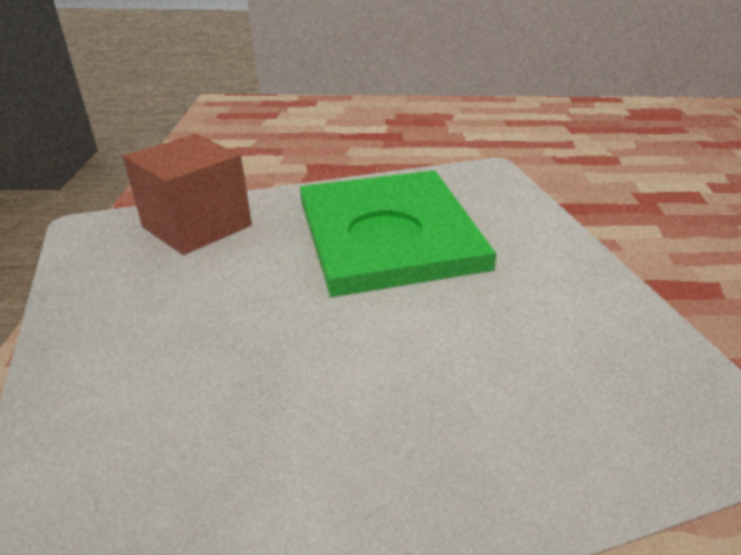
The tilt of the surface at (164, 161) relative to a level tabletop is 0 deg.
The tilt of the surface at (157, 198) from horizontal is 90 deg.
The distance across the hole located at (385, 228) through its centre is 0.039 metres.
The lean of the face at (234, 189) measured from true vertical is 0 deg.
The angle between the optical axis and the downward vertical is 55 deg.
